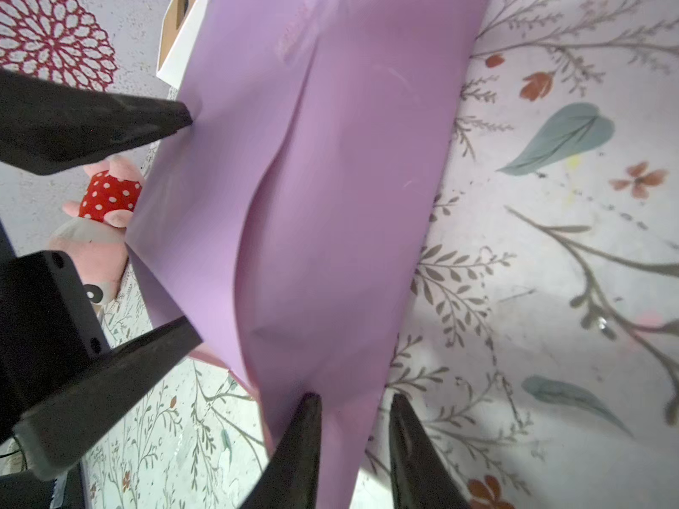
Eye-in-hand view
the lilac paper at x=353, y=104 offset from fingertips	Left: 0 inches / up: 3 inches / forward: 1 inch
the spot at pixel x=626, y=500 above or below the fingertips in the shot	Below
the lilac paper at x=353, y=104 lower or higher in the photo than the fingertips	Higher
